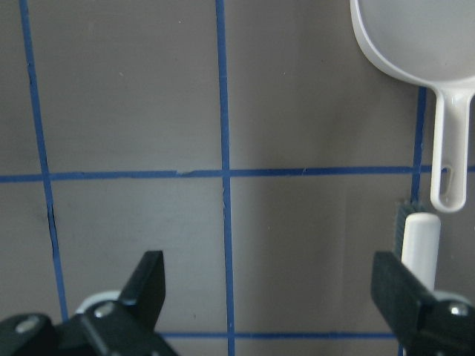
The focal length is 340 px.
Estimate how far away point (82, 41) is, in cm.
42.3
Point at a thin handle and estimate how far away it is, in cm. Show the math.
Location: (453, 107)
Edge pixels: (447, 212), (454, 89)
Size in the image = sqrt((454 - 447)**2 + (212 - 89)**2) = 123 px
Real size ~ 14.2 cm
Depth = focal length * real size / size in the image = 340 * 14.2 / 123 = 39.3 cm
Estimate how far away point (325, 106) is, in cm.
42.4
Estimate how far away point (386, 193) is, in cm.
43.3
